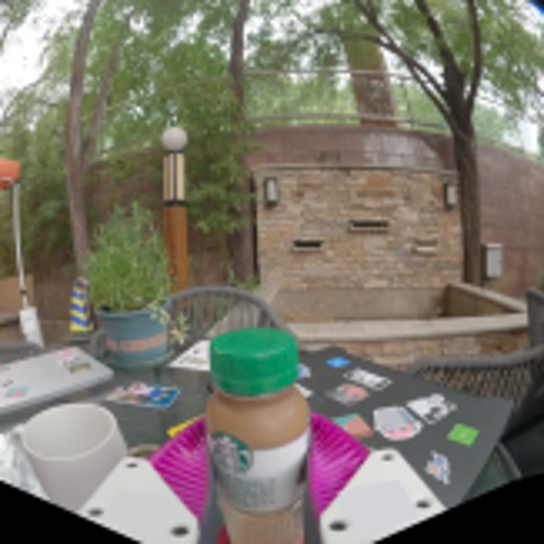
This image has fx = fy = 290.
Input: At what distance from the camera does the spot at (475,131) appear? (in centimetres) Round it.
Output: 290 cm
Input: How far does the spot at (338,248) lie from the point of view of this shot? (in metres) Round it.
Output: 3.27 m
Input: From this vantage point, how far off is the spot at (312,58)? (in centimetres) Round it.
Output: 306 cm
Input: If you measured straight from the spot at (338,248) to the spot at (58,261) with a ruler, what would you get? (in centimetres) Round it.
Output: 403 cm
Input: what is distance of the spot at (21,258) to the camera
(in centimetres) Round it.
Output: 256 cm
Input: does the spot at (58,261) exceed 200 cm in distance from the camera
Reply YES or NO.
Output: YES
